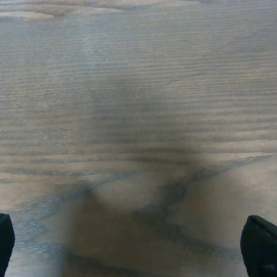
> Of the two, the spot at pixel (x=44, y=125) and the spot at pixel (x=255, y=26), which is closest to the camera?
The spot at pixel (x=44, y=125).
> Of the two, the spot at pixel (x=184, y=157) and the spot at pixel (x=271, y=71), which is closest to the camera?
The spot at pixel (x=184, y=157).
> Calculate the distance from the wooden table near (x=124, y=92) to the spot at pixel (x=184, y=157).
Around 3.0 inches.
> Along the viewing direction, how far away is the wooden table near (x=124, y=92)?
Around 8.6 inches.
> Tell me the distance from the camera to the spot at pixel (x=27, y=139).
Around 7.7 inches.
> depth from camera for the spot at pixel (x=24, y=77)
Around 8.7 inches.
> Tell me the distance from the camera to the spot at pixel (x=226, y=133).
Around 7.9 inches.
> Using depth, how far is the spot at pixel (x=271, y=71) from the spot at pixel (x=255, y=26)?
Around 2.3 inches.
